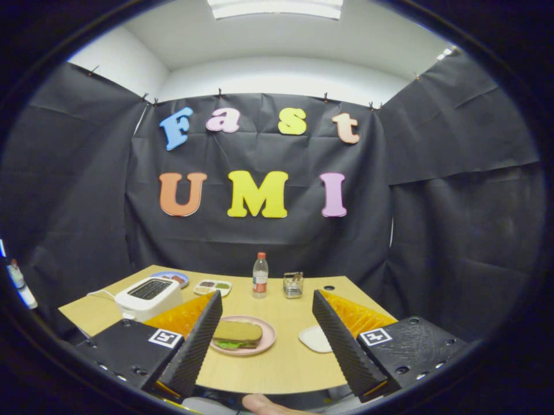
For this image, determine the depth of the point at (257, 279). I need it in cm.
68.2
How far back from the lens is the point at (376, 181), in cm?
107.0
From this vantage point, how far off is the point at (195, 266), in cm?
101.9
How much distance separates the camera from the point at (356, 113), in cm?
110.7
